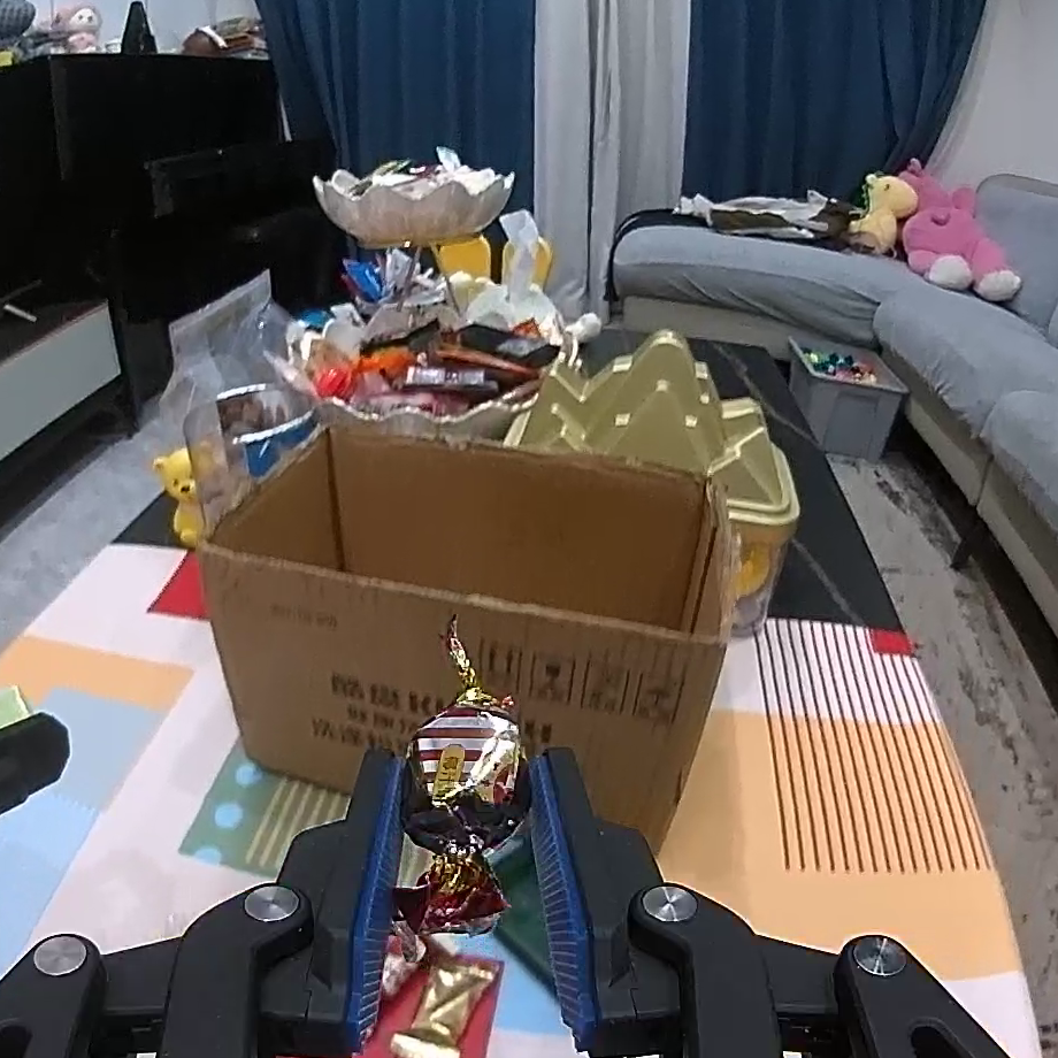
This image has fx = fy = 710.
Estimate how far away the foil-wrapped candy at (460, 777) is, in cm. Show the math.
Actual size ≈ 1.9 cm
Edges: (408, 773), (526, 783)
Size in pixels = √((526 - 408)² + (783 - 773)²) = 118 px
Distance from the camera = focal length · actual size / size in pixels = 710 · 1.9 / 118 = 11.4 cm
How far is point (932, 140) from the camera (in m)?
1.89
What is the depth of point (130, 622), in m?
0.50
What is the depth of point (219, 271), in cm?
191.5
